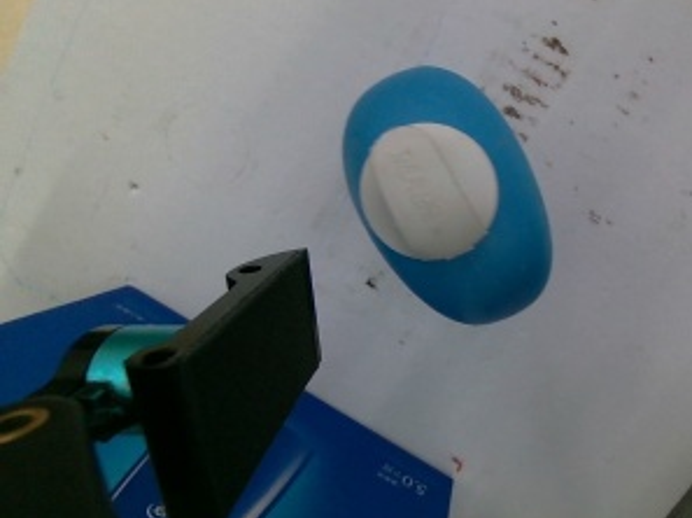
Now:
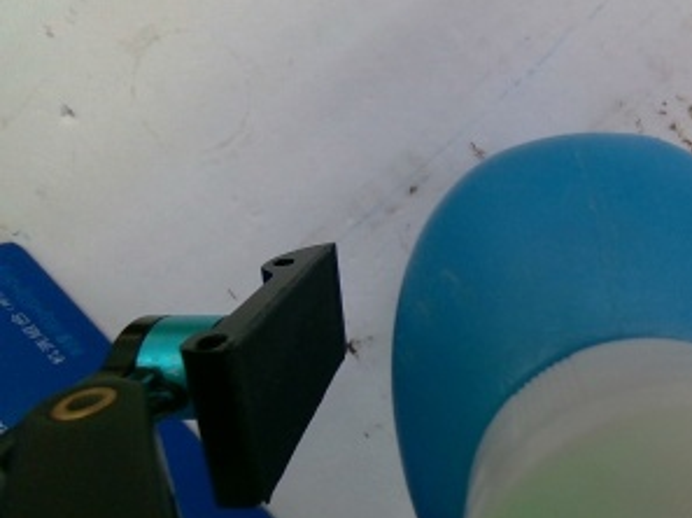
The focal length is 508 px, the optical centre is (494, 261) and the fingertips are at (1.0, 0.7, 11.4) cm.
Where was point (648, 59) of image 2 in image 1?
[502, 16]
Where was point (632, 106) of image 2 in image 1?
[502, 52]
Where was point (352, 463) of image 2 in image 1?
[399, 364]
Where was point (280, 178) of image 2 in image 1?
[285, 183]
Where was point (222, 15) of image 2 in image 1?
[211, 86]
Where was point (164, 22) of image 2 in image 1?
[175, 104]
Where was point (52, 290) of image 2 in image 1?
[162, 308]
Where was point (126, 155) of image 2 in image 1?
[179, 201]
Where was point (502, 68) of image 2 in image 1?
[406, 58]
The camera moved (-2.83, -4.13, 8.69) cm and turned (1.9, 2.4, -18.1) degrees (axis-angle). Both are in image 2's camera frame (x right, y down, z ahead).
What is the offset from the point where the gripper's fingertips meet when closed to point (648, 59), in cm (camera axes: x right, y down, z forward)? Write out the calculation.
In image 1: (502, 16)
Lens distortion: small
Corrected for the turn = (502, 16) rotated by (-1.9, -2.4, 18.1) degrees = (553, 48)
Parallax in x = 553 - 648 = -95 px
Pixels from centre = 553 - 494 = 59 px
Depth = (focal length * move right - pixels from centre * move ahead) / parallax = (508 * (-2.83) - 59 * 8.69) / (-95) = (-1437.64 - 512.71) / (-95) = -1950.35 / (-95) = 20.5 cm
Right of the camera = (x - centre x) * depth / focal length = (648 - 494) * 20.5 / 508 = 6.2 cm
Down from the camera = (y - centre y) * depth / focal length = (59 - 261) * 20.5 / 508 = -8.2 cm
From the fingertips = (right, down, depth) - fingertips = (6.2, -8.2, 20.5) - (1.0, 0.7, 11.4) = (5.2, -8.9, 9.1) cm
Between the fingers? no
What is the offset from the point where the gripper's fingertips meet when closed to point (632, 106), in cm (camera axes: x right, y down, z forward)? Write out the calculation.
In image 1: (502, 52)
Lens distortion: small
Corrected for the turn = (502, 52) rotated by (-1.9, -2.4, 18.1) degrees = (542, 81)
Parallax in x = 542 - 632 = -90 px
Pixels from centre = 542 - 494 = 48 px
Depth = (focal length * move right - pixels from centre * move ahead) / parallax = (508 * (-2.83) - 48 * 8.69) / (-90) = (-1437.64 - 417.12) / (-90) = -1854.76 / (-90) = 20.6 cm
Right of the camera = (x - centre x) * depth / focal length = (632 - 494) * 20.6 / 508 = 5.6 cm
Down from the camera = (y - centre y) * depth / focal length = (106 - 261) * 20.6 / 508 = -6.3 cm
From the fingertips = (right, down, depth) - fingertips = (5.6, -6.3, 20.6) - (1.0, 0.7, 11.4) = (4.6, -7.0, 9.2) cm
Between the fingers? no
